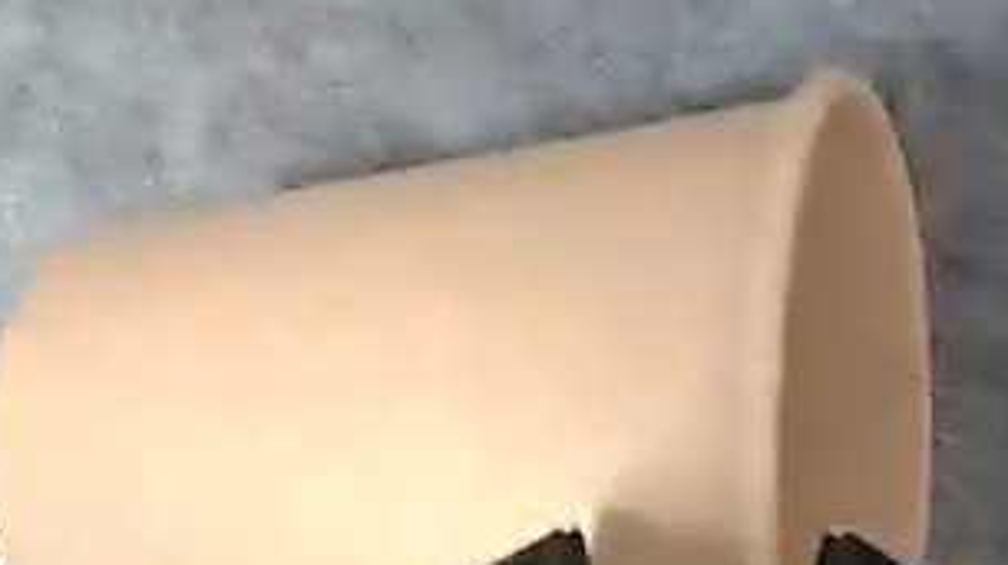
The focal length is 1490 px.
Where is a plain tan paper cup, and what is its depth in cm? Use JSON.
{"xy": [269, 417], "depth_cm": 16.1}
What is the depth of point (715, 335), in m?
0.136
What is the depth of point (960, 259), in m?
0.179
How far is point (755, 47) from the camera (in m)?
0.173
